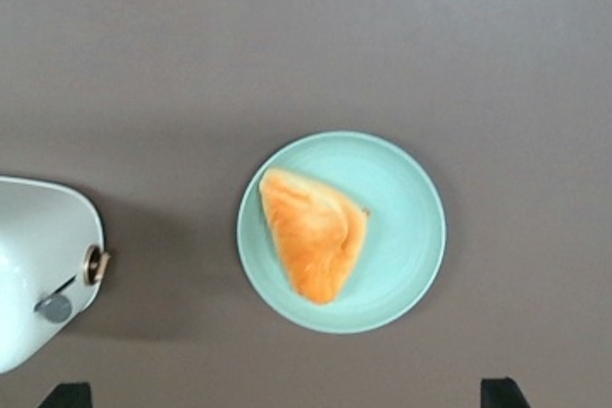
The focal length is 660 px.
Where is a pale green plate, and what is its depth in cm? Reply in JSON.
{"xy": [370, 169], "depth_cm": 63.6}
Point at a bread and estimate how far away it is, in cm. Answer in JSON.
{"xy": [317, 226], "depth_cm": 60.8}
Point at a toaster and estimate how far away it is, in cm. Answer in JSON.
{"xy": [23, 241], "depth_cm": 52.8}
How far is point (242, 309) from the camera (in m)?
0.673
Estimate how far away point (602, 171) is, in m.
0.636
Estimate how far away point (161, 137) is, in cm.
64.7
